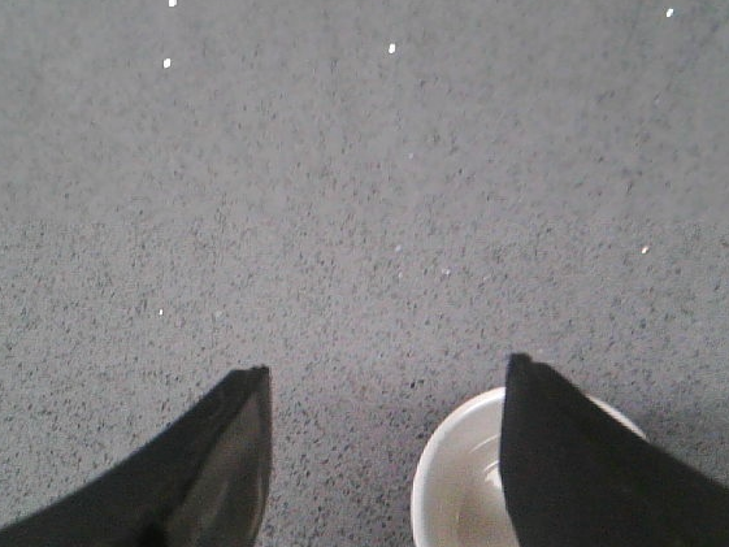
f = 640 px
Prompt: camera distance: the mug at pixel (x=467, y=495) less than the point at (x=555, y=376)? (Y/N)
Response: N

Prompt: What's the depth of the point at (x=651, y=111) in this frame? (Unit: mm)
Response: 406 mm

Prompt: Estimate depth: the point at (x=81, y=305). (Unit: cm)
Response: 43.0 cm

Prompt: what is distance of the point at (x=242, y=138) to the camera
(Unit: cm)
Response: 47.1 cm

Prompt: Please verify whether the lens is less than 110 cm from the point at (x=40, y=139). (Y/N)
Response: Y

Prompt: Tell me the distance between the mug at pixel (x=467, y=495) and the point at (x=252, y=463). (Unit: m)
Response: 0.242 m

